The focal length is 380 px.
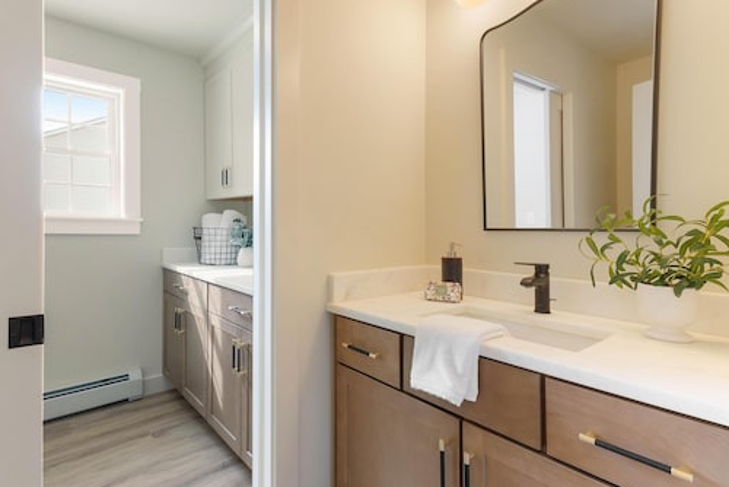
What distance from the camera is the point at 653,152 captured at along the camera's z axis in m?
1.20

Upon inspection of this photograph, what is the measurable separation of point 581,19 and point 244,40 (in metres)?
1.86

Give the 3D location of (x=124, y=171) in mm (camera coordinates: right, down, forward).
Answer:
(-1654, -497, 2419)

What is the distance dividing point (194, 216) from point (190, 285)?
779mm

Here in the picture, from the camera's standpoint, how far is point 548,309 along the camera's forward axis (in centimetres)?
133

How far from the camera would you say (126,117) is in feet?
7.91

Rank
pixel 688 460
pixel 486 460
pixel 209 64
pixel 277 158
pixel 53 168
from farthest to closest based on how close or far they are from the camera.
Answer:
pixel 209 64 → pixel 53 168 → pixel 277 158 → pixel 486 460 → pixel 688 460

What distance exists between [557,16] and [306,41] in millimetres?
862

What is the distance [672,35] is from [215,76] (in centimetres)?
256

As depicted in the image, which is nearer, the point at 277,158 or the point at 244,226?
the point at 277,158

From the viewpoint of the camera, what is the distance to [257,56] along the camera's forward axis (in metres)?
1.22

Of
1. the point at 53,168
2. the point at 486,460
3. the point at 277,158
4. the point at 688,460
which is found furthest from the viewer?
the point at 53,168

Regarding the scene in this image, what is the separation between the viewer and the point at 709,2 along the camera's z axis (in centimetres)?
109

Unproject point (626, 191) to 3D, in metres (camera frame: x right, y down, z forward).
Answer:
(0.78, -0.16, 1.25)

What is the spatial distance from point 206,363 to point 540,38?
2165 mm

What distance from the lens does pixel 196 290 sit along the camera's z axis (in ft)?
7.09

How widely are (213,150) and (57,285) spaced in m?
1.35

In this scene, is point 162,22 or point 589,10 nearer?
point 589,10

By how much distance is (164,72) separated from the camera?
2.59 meters

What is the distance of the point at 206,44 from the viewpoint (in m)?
2.53

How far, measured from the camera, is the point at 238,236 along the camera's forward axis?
2567mm

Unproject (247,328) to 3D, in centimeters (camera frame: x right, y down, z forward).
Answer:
(-55, 39, 170)

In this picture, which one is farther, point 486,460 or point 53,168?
point 53,168
